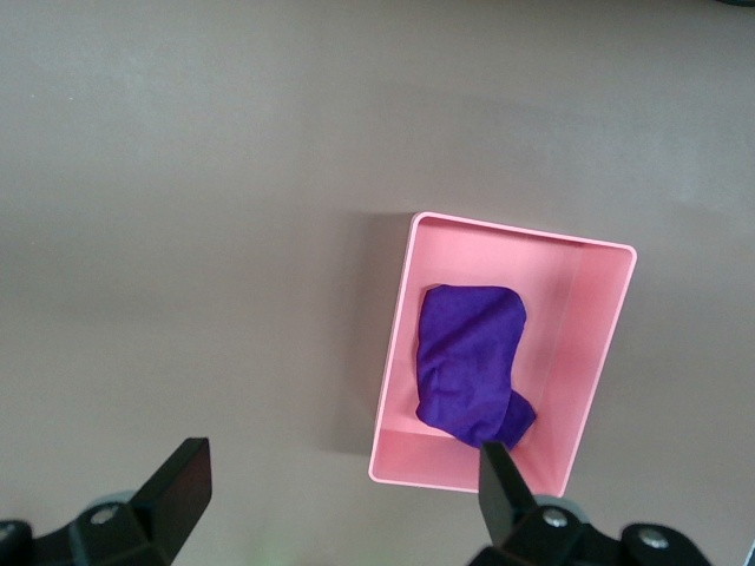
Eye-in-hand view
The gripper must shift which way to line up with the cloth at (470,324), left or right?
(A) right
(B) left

(A) right

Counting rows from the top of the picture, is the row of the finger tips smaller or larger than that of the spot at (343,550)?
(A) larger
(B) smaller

(B) smaller

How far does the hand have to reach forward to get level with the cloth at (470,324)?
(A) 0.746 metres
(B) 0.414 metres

(B) 0.414 metres

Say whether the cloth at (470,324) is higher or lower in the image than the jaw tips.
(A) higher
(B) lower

(A) higher

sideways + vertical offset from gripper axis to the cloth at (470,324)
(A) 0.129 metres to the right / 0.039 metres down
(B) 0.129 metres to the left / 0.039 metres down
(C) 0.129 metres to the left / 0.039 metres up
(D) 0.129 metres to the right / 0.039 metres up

(A) 0.129 metres to the right / 0.039 metres down

